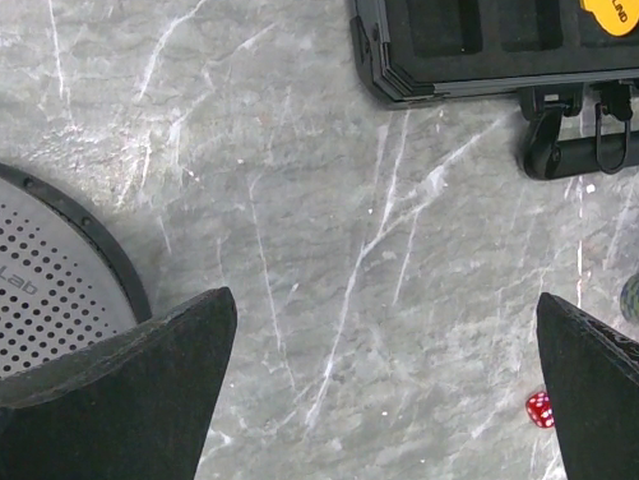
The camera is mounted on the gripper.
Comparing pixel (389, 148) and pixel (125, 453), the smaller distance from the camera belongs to pixel (125, 453).
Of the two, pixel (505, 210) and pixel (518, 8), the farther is pixel (505, 210).
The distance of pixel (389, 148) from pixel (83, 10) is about 6.7 in.
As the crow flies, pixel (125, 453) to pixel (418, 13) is 10.4 in.
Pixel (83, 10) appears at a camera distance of 11.3 in.
